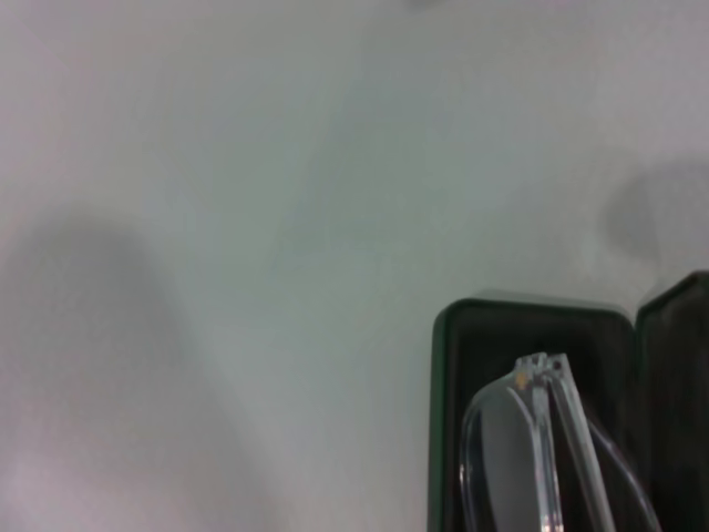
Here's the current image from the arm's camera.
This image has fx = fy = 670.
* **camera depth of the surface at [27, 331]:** 28.7 cm
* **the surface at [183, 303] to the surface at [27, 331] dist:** 7.0 cm
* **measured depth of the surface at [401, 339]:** 25.8 cm
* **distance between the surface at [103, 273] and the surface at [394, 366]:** 13.2 cm
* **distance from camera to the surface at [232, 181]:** 28.8 cm
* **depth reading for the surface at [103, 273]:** 28.8 cm
